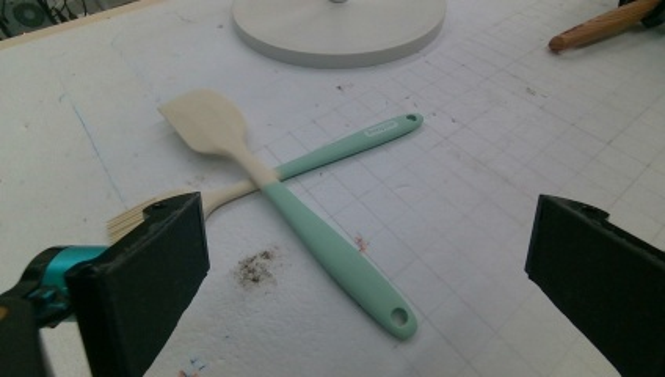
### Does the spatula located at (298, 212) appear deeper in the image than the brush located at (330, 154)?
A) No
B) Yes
A

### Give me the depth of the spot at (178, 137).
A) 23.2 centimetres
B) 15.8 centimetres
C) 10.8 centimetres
A

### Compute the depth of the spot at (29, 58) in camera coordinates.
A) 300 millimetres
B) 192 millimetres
A

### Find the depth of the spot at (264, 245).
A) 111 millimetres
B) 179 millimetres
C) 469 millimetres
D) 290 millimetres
B

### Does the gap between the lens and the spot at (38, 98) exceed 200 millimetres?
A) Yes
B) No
A

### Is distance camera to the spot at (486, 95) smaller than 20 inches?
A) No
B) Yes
B

